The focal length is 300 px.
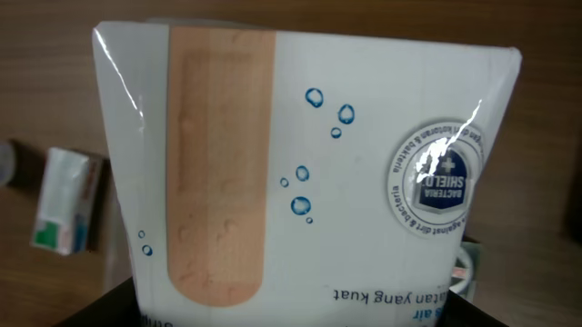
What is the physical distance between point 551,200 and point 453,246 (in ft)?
1.06

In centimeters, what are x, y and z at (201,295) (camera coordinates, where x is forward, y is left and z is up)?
(6.6, 1.9, -3.0)

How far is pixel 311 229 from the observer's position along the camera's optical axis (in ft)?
0.21

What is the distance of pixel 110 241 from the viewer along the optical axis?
358 mm

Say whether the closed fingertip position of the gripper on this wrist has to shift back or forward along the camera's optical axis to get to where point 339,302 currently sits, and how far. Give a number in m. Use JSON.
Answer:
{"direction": "back", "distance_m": 0.028}

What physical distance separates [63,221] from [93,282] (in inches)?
3.53

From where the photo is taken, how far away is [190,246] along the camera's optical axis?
0.209 feet

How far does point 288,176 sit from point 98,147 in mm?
374

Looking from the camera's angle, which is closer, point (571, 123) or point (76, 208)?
point (571, 123)

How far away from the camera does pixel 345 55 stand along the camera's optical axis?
0.06m

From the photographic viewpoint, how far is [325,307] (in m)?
0.07

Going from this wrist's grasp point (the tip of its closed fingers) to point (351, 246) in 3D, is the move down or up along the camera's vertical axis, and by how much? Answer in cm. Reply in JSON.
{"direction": "up", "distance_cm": 1.7}

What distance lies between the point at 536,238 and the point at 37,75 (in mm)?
594

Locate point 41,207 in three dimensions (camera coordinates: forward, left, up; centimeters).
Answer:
(33.6, 28.4, -5.2)

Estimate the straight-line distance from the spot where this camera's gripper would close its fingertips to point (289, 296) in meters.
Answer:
0.03

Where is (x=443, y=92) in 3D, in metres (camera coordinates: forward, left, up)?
(0.057, -0.030, 0.014)

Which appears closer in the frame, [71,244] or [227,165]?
[227,165]

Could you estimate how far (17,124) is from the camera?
1.211 feet

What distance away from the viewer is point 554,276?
29.3 cm

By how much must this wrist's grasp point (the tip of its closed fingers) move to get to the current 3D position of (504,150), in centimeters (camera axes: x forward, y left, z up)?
(20.1, -21.8, 4.7)

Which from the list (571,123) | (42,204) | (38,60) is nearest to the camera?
(571,123)

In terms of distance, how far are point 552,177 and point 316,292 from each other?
341 millimetres

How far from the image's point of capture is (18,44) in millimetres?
365

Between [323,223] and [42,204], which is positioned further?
[42,204]

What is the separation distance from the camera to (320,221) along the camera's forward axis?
0.06m

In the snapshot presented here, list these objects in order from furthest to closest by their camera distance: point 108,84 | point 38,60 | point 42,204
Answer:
1. point 38,60
2. point 42,204
3. point 108,84
